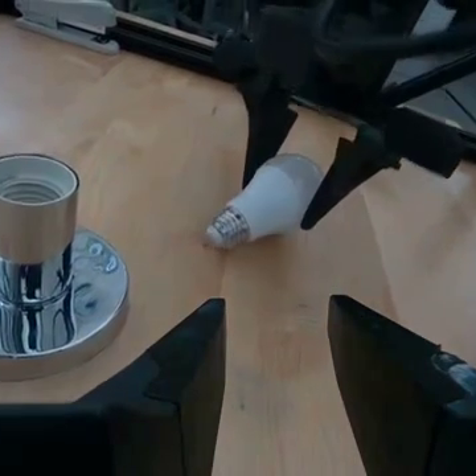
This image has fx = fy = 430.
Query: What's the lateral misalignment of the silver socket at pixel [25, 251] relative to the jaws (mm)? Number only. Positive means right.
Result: -102
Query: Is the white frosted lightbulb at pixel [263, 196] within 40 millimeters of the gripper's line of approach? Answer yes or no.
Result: yes
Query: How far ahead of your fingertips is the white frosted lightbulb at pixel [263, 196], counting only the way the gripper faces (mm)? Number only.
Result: 190
